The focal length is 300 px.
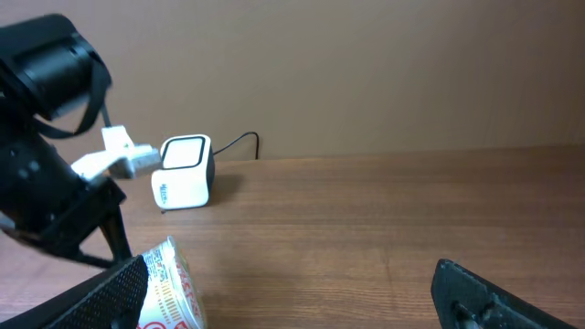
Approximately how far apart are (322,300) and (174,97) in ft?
1.594

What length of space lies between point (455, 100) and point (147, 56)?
59.4cm

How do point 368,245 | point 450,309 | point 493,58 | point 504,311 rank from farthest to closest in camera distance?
point 493,58
point 368,245
point 450,309
point 504,311

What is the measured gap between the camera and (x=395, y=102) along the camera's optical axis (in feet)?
1.862

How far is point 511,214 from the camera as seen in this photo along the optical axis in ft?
1.321

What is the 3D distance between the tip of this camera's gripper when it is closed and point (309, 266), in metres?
0.269

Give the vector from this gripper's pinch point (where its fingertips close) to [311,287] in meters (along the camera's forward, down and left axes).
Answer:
(0.225, 0.099, -0.023)

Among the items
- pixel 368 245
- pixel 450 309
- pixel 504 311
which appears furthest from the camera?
pixel 368 245

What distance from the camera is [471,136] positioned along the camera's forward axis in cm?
58.4

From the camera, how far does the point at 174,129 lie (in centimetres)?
63.2

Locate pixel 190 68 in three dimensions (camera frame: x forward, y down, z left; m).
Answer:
(0.573, -0.183, 0.192)

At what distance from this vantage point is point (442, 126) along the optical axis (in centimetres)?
58.0

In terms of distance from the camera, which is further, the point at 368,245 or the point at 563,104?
the point at 563,104

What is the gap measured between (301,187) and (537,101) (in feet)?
1.536

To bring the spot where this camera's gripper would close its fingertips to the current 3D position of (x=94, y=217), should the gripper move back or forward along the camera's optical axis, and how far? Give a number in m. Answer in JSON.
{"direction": "forward", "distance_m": 0.138}

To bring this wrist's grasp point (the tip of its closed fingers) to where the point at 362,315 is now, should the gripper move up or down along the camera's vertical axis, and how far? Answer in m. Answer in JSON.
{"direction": "down", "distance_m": 0.112}

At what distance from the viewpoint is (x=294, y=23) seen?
0.522 m

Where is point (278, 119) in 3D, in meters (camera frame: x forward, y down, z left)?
(0.602, -0.089, 0.023)

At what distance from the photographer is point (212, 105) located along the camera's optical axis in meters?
0.602

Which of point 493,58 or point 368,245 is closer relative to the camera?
point 368,245

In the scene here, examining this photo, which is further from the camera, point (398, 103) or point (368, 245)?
point (398, 103)

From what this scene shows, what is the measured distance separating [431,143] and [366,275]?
14.71 inches

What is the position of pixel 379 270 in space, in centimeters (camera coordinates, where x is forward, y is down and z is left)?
(33.4, 12.2, -10.2)

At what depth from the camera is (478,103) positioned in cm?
55.5

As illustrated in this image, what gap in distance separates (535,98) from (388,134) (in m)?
0.267

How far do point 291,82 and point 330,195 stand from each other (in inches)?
9.06

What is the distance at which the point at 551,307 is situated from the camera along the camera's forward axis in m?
0.276
